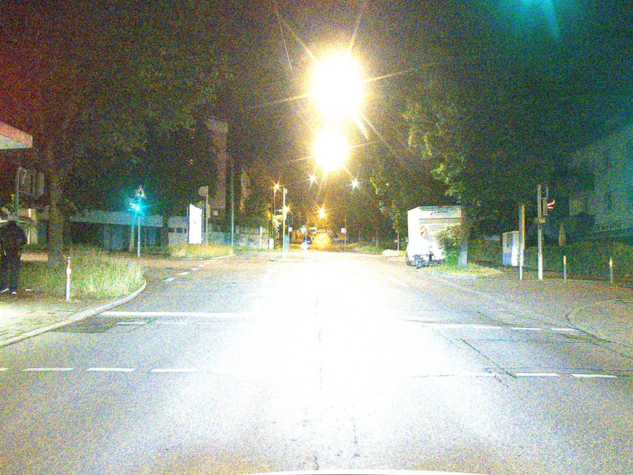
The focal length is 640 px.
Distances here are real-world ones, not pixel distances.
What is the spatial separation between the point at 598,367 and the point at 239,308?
825 centimetres

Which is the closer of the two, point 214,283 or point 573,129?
point 214,283

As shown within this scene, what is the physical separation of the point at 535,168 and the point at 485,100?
12.1 feet

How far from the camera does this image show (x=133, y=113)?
20.3 m

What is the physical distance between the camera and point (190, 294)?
1678 centimetres

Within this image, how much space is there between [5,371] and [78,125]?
1298 centimetres

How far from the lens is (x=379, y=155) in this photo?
1752 inches

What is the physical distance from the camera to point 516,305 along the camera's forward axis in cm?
1503

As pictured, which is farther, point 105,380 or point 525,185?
point 525,185

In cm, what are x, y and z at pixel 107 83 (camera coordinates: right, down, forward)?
(-616, -433, 1901)

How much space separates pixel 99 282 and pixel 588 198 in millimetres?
38542

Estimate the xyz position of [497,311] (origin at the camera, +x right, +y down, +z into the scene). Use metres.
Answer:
(4.01, 1.57, 14.02)

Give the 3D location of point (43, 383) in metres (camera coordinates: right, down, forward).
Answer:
(-2.85, 1.45, 6.80)

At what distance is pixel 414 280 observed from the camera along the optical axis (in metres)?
24.3

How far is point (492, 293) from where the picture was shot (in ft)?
59.8

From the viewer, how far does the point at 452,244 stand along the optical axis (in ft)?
95.5

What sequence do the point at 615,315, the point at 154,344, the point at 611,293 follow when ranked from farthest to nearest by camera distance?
the point at 611,293 > the point at 615,315 > the point at 154,344

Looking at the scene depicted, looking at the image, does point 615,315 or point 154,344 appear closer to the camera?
point 154,344

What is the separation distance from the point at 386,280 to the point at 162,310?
12135 mm

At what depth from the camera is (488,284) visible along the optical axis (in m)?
21.4

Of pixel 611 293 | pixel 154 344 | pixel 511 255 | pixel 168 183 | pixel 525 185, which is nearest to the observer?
pixel 154 344

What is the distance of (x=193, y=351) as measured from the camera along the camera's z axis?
8645 mm

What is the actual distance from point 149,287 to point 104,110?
4.94 meters
